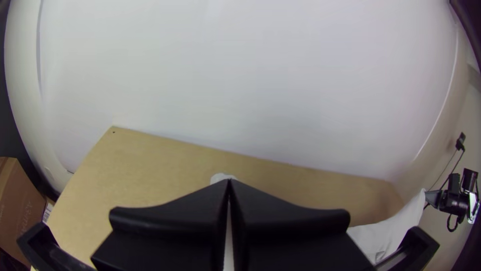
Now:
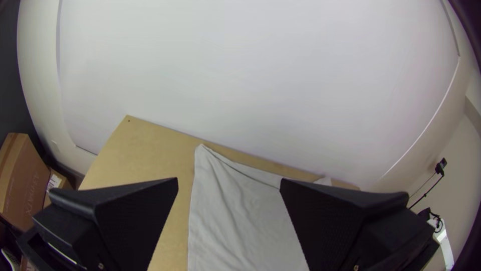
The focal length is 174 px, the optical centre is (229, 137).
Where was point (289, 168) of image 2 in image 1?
[322, 172]
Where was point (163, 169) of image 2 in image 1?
[158, 192]
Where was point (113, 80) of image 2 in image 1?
[93, 82]
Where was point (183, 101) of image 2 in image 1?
[179, 97]
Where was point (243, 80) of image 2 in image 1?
[257, 57]
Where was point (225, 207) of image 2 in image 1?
hidden
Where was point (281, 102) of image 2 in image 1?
[308, 85]
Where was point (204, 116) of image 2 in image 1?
[209, 116]
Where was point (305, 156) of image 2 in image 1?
[339, 155]
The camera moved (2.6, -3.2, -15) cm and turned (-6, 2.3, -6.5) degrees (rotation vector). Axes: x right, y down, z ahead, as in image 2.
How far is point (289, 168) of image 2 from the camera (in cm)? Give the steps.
Match in image 1: (322, 172)
Lens distortion: too large to triangulate
Depth: about 67.4 cm
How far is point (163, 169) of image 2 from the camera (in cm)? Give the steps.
Match in image 1: (158, 192)
Lens distortion: too large to triangulate
Depth: about 45.9 cm
